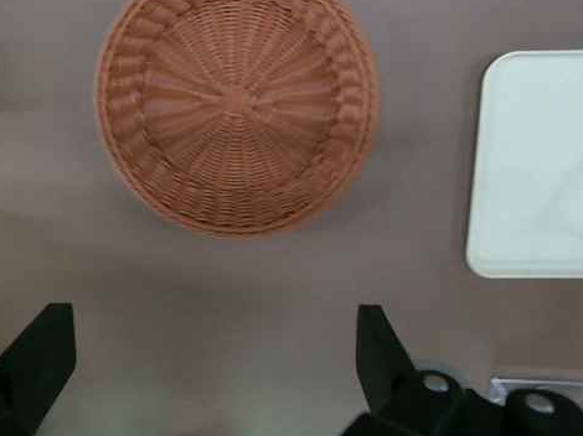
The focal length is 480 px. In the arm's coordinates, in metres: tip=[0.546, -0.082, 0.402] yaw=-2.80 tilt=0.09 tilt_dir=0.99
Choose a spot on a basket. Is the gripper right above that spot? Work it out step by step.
Basket: at (236, 95)
Where the gripper would land: (266, 129)
Gap right in the image ≈ -0.033 m
Gap up in the image ≈ 0.038 m
Image right, in the arm's axes = (cos(yaw), sin(yaw)) = (cos(-2.80), sin(-2.80)) = (-0.942, -0.335)
Image up, in the arm's axes = (-sin(yaw), cos(yaw)) = (0.335, -0.942)
Move = gap right × image right + gap up × image up = -0.033 × (-0.942, -0.335) + 0.038 × (0.335, -0.942) = (0.044, -0.025) m
Goal = tip + move = (0.546, -0.082) + (0.044, -0.025) = (0.590, -0.107) m
Distance to move = √(0.044² + (-0.025)²) = 0.051 m
Lined up (within 0.02 m)? 0.051 ≥ 0.02, so no
